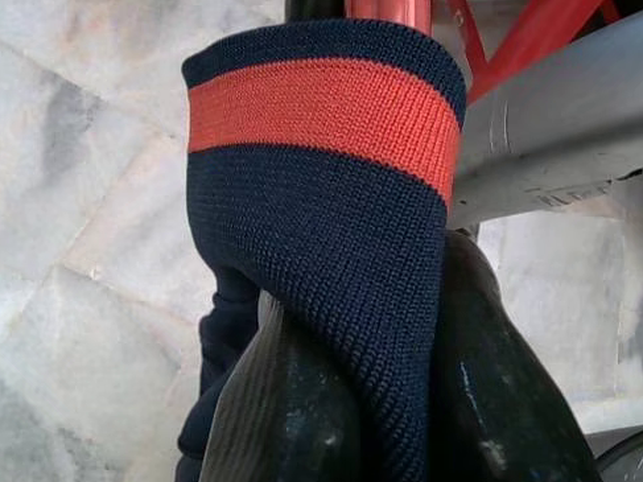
<question>How far is point column 357, row 49 from me, looking through this camera?</question>
<answer>The depth of point column 357, row 49 is 7.2 centimetres.</answer>
<question>Could you work out the distance between point column 342, row 210 and point column 64, row 404?</question>
<answer>Straight-line distance, point column 342, row 210 to point column 64, row 404: 79.2 centimetres.</answer>
<question>How far are point column 106, row 330 and point column 264, row 46 from each other?</question>
<answer>Between point column 106, row 330 and point column 264, row 46, the distance is 77.1 centimetres.</answer>
<question>When you look at this photo, can you tell me which of the two, point column 342, row 210 or point column 106, row 330, is positioned farther away from the camera that took it?</question>
<answer>Out of point column 342, row 210 and point column 106, row 330, the one further from the camera is point column 106, row 330.</answer>
<question>Can you tell how far point column 64, row 404 is from the camera?</question>
<answer>From the lens, point column 64, row 404 is about 73.5 centimetres away.</answer>
<question>Would you say point column 264, row 46 is behind point column 120, row 78, depth-wise, from the camera's view?</question>
<answer>no</answer>
